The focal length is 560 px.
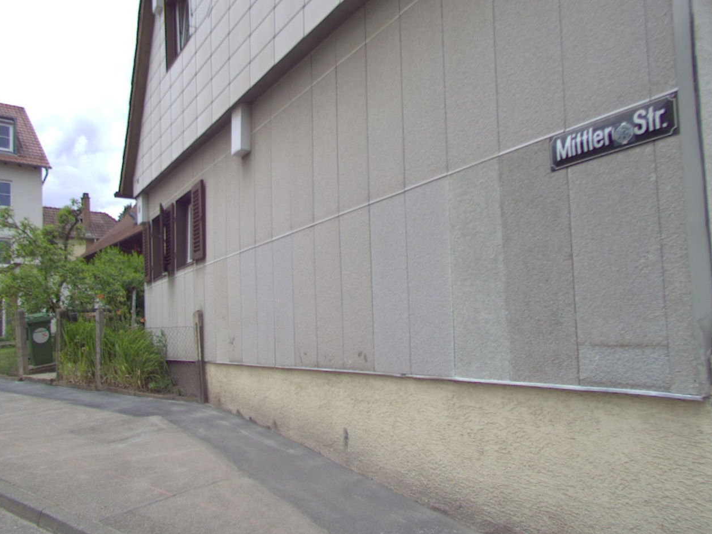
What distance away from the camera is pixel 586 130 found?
288 cm

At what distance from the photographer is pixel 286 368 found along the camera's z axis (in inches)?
208

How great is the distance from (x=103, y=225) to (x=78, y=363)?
38373 millimetres

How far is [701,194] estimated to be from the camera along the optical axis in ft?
8.12

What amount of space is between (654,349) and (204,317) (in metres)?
5.72

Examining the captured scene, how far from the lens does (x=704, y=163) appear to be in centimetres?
251

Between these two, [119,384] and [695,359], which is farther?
[119,384]

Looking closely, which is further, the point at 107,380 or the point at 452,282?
the point at 107,380

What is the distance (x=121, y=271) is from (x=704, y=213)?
12.8 meters

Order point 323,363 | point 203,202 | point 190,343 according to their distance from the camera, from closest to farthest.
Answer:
point 323,363 < point 203,202 < point 190,343

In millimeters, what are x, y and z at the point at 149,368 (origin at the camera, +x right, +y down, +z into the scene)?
(-3115, 1488, 8150)

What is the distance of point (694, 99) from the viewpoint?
8.36 feet

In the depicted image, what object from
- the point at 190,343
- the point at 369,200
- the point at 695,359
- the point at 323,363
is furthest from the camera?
the point at 190,343

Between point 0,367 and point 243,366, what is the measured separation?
301 inches

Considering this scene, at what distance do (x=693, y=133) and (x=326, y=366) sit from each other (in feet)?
10.0

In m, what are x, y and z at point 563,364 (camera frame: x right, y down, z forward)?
(1.01, 0.47, 2.91)

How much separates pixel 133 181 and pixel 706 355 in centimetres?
957

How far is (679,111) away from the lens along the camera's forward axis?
2.50 metres

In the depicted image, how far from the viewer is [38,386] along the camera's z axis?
352 inches

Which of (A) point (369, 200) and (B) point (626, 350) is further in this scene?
(A) point (369, 200)

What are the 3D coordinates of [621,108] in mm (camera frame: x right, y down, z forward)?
(1198, -702, 2753)

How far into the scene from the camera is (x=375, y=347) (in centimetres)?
419

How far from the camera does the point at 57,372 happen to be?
32.4ft
